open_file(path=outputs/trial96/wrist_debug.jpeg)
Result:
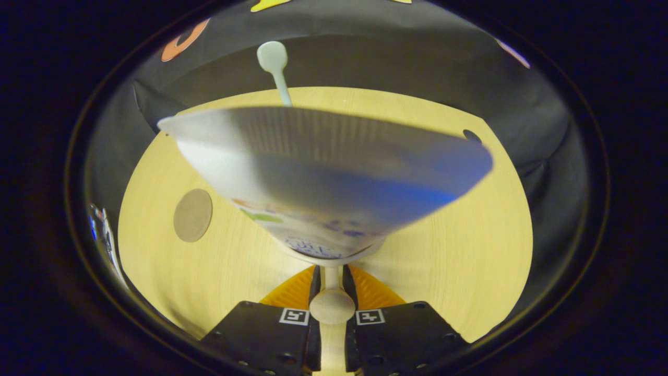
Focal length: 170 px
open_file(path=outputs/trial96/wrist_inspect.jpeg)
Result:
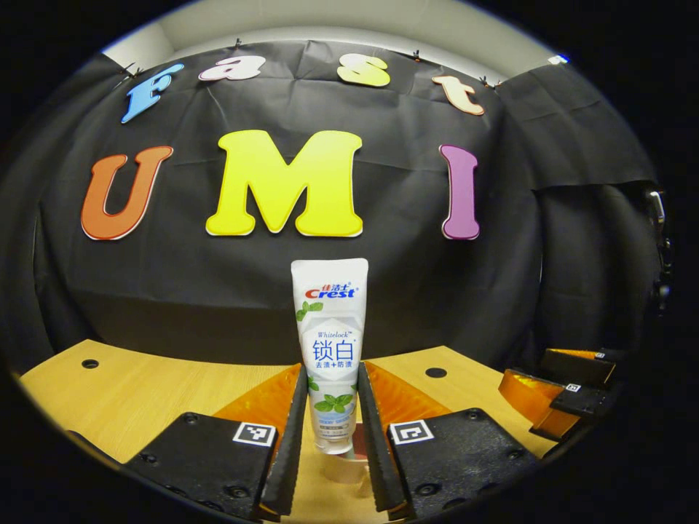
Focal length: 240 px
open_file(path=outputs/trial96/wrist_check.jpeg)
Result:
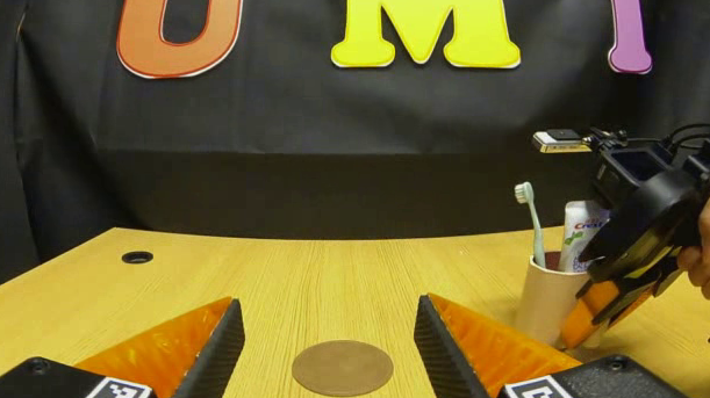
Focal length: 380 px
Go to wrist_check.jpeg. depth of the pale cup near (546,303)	11.2 in
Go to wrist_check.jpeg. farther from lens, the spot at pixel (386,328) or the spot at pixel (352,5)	the spot at pixel (352,5)
